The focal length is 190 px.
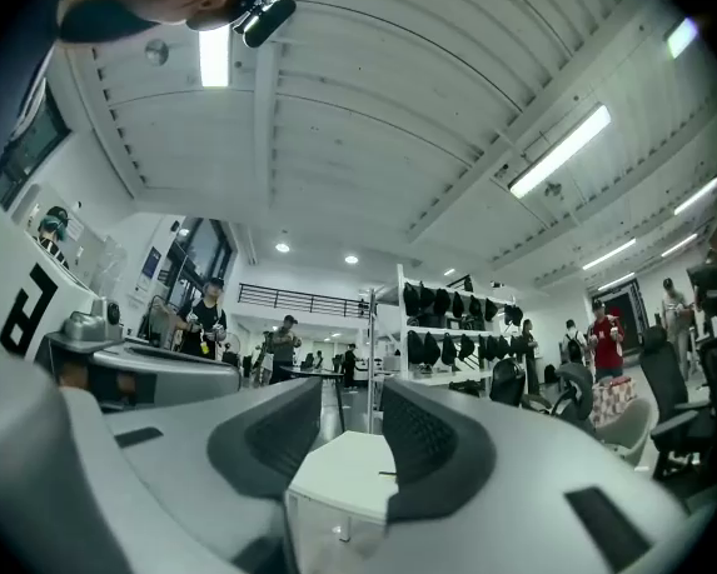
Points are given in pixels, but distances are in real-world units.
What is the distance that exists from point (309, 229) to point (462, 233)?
2.243 meters

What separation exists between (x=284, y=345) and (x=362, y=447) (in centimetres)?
281.9

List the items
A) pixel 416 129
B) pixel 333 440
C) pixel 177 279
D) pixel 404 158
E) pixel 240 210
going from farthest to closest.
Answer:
pixel 177 279 → pixel 240 210 → pixel 404 158 → pixel 416 129 → pixel 333 440

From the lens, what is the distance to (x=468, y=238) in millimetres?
2749

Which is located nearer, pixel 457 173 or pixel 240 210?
pixel 457 173

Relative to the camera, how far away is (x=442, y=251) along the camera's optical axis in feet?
9.890

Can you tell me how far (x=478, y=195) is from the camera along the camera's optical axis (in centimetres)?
195.9

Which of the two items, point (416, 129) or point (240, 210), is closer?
point (416, 129)

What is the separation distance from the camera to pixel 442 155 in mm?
1554

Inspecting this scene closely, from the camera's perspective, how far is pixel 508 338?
77.42 inches

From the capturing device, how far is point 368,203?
220.7cm

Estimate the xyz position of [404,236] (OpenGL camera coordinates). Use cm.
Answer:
(69.5, 74.3, -273.4)

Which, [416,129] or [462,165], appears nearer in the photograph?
[416,129]

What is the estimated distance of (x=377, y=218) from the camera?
244.7 cm

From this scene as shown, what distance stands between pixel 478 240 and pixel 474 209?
799 mm

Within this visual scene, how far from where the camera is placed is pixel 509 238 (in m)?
2.642

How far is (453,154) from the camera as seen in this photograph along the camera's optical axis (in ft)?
5.008

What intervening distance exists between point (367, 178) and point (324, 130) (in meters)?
0.669

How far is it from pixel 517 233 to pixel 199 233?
680.9cm

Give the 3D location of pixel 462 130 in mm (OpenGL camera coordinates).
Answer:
(955, 1391, -1291)

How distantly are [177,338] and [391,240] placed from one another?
4.172 meters

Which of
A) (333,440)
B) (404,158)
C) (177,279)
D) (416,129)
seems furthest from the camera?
(177,279)

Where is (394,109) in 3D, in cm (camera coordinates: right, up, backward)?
(31.9, 144.6, -118.8)
